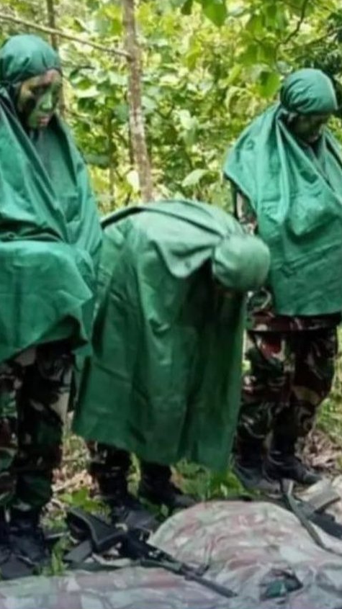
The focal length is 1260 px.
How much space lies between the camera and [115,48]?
5.50m

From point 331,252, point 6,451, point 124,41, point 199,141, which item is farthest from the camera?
point 199,141

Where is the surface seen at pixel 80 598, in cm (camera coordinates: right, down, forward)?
(-14, 45, 192)

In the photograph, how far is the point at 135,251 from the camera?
3715 mm

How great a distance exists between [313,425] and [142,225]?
1361mm

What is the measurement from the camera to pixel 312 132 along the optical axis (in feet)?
14.4

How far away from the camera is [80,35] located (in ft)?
19.6

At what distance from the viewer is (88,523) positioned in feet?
12.2

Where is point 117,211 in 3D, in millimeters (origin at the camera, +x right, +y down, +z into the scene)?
(-170, -293, 3963)

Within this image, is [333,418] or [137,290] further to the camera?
[333,418]

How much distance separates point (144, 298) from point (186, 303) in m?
0.14

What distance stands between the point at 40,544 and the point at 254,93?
3.09 metres

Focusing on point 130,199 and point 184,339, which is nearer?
point 184,339

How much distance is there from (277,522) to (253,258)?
819 millimetres

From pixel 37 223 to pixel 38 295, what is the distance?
208 mm

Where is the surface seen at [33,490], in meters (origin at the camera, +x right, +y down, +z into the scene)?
(-0.39, 0.53, 3.62)

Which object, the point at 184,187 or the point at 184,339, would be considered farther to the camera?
the point at 184,187

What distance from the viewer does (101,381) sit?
3789mm

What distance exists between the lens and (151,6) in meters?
6.38

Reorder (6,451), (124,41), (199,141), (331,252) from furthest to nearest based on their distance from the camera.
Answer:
(199,141) → (124,41) → (331,252) → (6,451)

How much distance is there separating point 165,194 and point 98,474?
259 cm

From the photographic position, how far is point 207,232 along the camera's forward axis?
3.67 m

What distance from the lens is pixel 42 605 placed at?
1.76 meters
